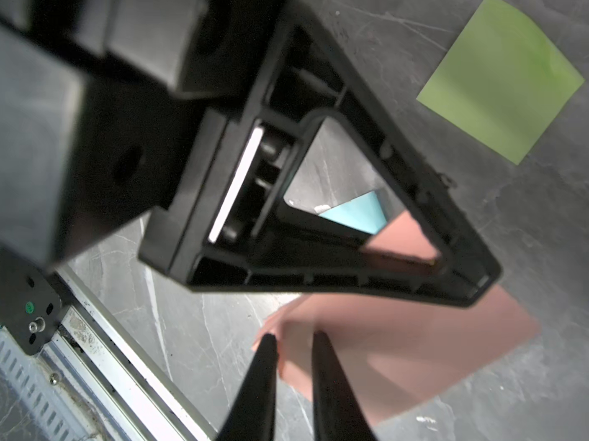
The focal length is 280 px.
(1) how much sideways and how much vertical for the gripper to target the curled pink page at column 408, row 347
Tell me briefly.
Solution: The offset is 3.7 centimetres right and 0.8 centimetres up.
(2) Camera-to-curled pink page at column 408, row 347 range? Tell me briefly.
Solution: Close to 8.7 centimetres.
